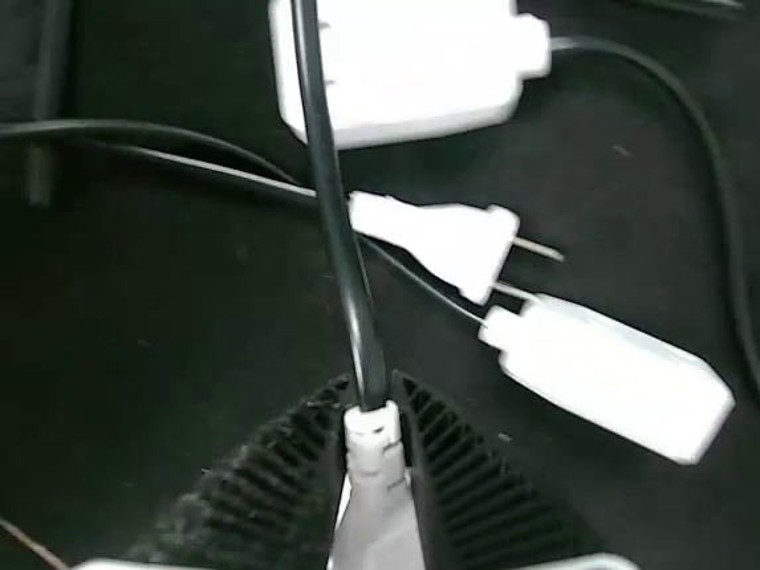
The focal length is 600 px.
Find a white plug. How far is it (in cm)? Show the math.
Location: (602, 370)
Endpoints: (487, 315), (721, 425)
Span in the image = √((721 - 487)² + (425 - 315)²) = 259 px
Physical span ≈ 5.8 cm
Depth = focal length · physical span / span in the image = 600 · 5.8 / 259 = 13.4 cm
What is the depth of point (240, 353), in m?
0.17
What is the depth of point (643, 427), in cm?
13.7
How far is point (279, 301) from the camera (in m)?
0.16
